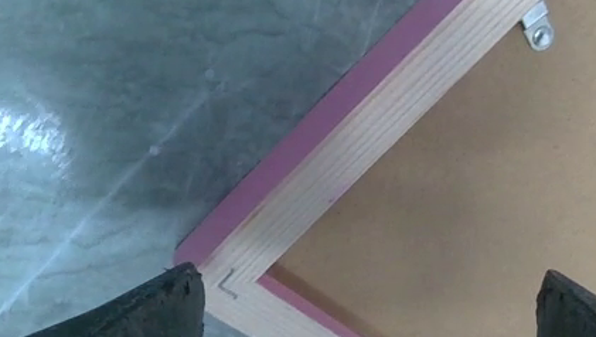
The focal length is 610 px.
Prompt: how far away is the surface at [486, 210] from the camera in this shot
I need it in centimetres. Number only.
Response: 19.4

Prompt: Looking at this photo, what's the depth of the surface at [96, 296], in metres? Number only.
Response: 0.188

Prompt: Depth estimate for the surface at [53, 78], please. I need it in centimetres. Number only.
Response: 16.1

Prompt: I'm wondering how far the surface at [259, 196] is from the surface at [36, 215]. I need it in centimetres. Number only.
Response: 5.9

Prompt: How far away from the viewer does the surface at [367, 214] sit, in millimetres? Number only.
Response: 186

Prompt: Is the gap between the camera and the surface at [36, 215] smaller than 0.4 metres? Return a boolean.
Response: True

